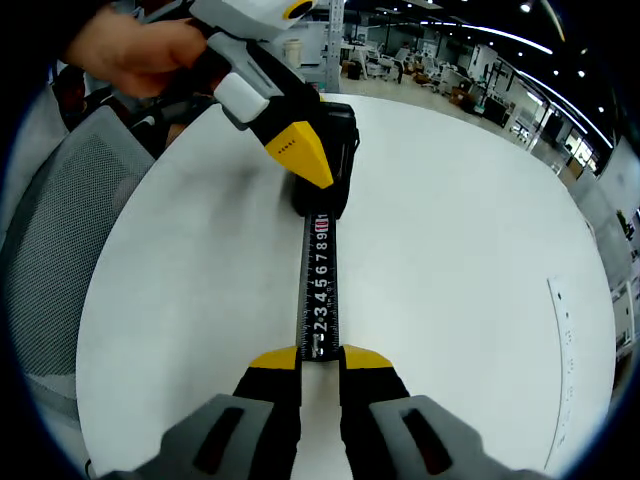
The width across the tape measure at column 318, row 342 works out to 23mm.
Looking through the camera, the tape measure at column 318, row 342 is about 115mm away.
